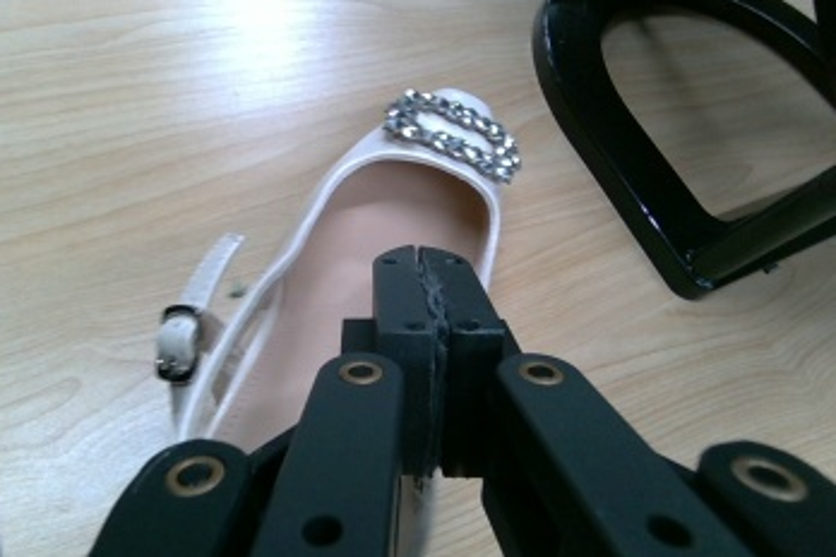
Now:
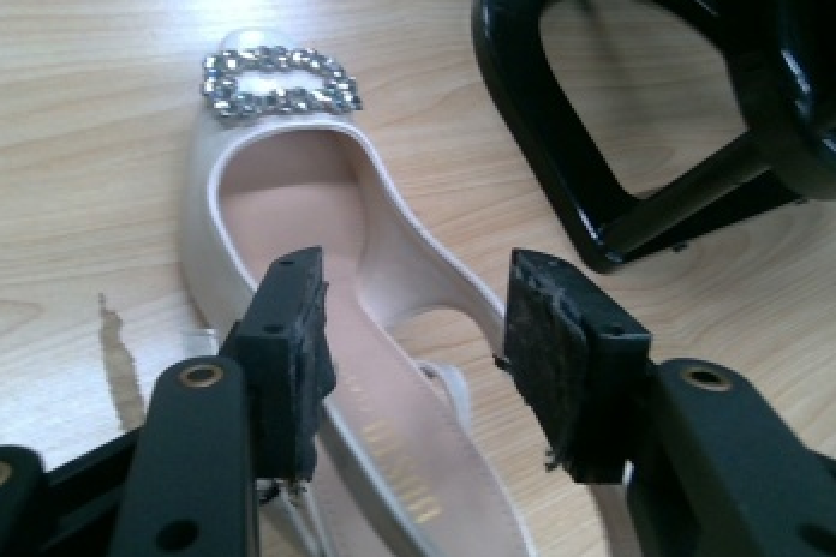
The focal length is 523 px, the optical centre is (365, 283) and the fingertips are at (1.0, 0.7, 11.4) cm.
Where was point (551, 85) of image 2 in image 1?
[622, 112]
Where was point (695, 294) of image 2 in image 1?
[792, 315]
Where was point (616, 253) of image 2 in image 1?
[706, 278]
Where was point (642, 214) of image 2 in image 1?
[736, 239]
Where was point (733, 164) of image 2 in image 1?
out of view
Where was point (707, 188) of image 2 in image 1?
[810, 210]
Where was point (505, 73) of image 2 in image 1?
[574, 103]
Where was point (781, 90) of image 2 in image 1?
out of view
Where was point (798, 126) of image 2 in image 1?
out of view
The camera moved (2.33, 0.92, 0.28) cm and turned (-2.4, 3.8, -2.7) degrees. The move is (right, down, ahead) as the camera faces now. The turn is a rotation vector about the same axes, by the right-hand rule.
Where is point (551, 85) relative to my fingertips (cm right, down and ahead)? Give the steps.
In image 1: (622, 112)
Lens distortion: small
With the camera's turn undone = (622, 112) rotated by (2.4, -3.8, 2.7) degrees = (592, 104)
Parallax in x = 592 - 551 = 41 px
Pixels from centre = 592 - 365 = 227 px
Depth = (focal length · move right - pixels from centre · move ahead) / parallax = (523 · 2.33 - 227 · 0.28) / 41 = (1218.59 - 63.56) / 41 = 1155.03 / 41 = 28.2 cm
Right of the camera = (x - centre x) · depth / focal length = (551 - 365) · 28.2 / 523 = 10.0 cm
Down from the camera = (y - centre y) · depth / focal length = (85 - 283) · 28.2 / 523 = -10.7 cm
From the fingertips = (right, down, depth) - fingertips = (10.0, -10.7, 28.2) - (1.0, 0.7, 11.4) = (9.0, -11.4, 16.8) cm
Would the fingertips close on that exact spot? no
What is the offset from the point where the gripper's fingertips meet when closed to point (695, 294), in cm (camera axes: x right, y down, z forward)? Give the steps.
In image 1: (792, 315)
Lens distortion: small
With the camera's turn undone = (792, 315) rotated by (2.4, -3.8, 2.7) degrees = (735, 310)
Parallax in x = 735 - 695 = 40 px
Pixels from centre = 735 - 365 = 370 px
Depth = (focal length · move right - pixels from centre · move ahead) / parallax = (523 · 2.33 - 370 · 0.28) / 40 = (1218.59 - 103.6) / 40 = 1114.99 / 40 = 27.9 cm
Right of the camera = (x - centre x) · depth / focal length = (695 - 365) · 27.9 / 523 = 17.6 cm
Down from the camera = (y - centre y) · depth / focal length = (294 - 283) · 27.9 / 523 = 0.6 cm
From the fingertips = (right, down, depth) - fingertips = (17.6, 0.6, 27.9) - (1.0, 0.7, 11.4) = (16.6, -0.1, 16.5) cm
Would the fingertips close on that exact spot? no
